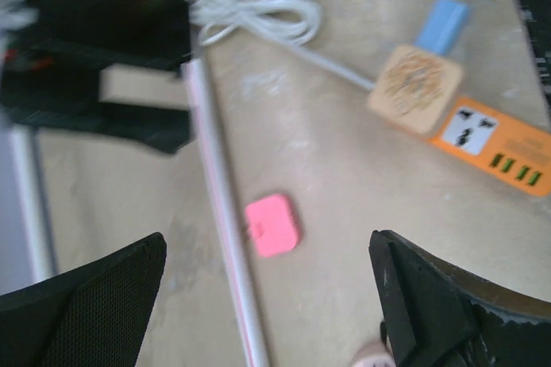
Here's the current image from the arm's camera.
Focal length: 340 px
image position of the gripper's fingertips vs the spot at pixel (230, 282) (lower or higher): Higher.
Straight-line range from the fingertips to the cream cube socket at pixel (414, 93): 0.17 m.
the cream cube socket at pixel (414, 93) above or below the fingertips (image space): Above.
